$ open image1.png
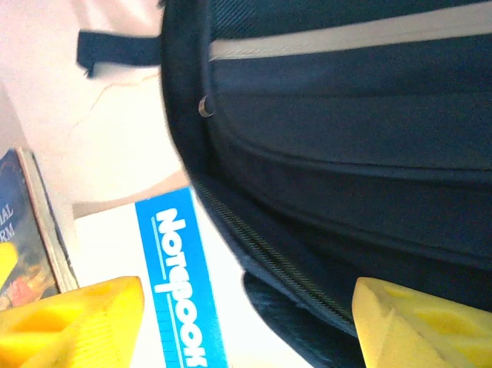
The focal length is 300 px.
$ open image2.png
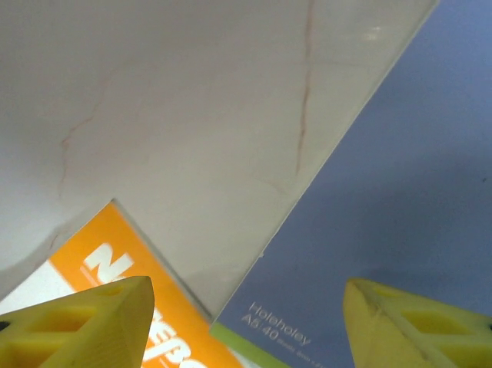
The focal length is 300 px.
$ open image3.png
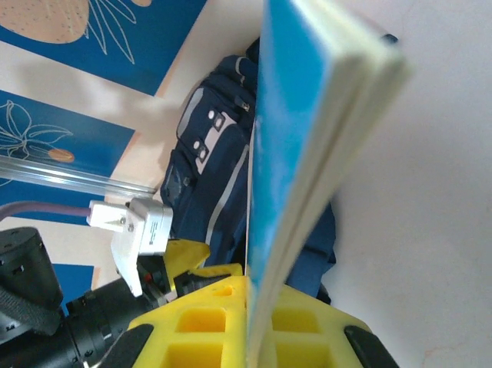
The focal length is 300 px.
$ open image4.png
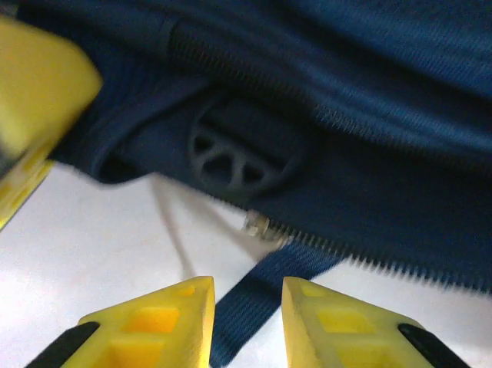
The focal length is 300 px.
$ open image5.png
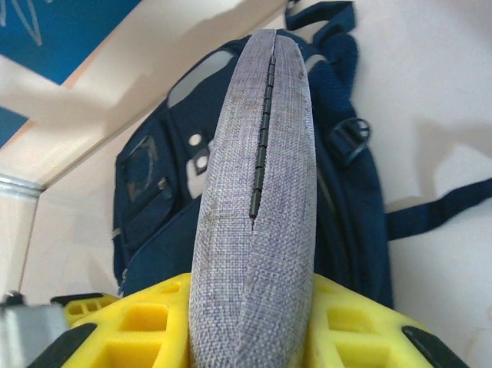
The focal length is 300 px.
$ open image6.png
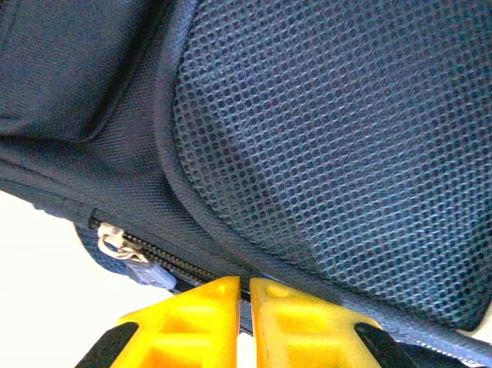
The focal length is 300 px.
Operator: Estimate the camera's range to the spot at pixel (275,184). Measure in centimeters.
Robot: 8.2 centimetres
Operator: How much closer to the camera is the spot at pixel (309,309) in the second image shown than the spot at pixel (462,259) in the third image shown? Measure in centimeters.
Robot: 9.8 centimetres
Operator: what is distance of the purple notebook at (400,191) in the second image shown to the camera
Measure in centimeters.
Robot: 9.6 centimetres
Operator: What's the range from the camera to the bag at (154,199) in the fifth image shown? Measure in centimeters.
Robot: 37.5 centimetres
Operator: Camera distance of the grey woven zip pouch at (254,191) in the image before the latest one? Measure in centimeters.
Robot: 7.0 centimetres
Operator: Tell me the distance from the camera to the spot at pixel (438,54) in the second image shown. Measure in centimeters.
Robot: 8.1 centimetres
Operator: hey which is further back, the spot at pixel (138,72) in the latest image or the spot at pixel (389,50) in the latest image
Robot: the spot at pixel (138,72) in the latest image
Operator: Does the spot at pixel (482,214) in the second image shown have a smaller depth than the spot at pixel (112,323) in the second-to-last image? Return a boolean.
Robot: false
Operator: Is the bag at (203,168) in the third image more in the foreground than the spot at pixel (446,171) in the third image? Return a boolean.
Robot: false
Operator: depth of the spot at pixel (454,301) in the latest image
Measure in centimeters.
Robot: 8.1 centimetres
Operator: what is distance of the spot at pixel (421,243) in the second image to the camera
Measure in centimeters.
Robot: 9.9 centimetres
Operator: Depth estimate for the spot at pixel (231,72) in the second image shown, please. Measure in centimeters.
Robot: 9.9 centimetres
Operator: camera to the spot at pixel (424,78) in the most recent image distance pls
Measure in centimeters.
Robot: 7.5 centimetres
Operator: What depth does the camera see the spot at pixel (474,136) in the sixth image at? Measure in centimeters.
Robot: 7.6 centimetres
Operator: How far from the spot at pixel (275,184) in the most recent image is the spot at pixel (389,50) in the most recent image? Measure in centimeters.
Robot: 4.4 centimetres
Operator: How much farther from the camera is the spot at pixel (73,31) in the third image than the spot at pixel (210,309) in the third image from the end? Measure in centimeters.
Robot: 39.3 centimetres
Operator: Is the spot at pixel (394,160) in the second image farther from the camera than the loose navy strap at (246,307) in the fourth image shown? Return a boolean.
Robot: false
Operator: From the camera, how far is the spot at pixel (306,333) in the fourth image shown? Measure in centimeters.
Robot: 6.1 centimetres
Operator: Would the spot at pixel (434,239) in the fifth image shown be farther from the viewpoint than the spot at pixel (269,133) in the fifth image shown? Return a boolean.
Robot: true
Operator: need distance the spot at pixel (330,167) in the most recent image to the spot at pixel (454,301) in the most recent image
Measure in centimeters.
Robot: 5.0 centimetres
